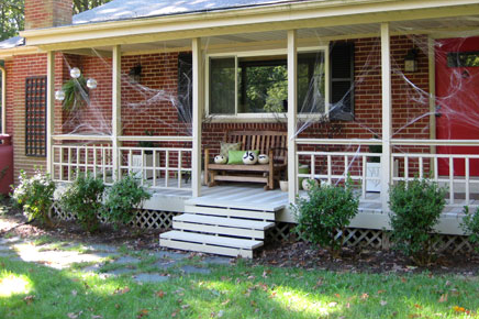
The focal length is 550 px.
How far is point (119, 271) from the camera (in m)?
6.277
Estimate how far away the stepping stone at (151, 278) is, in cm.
597.7
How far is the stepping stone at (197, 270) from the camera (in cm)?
634.2
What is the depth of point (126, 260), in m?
6.816
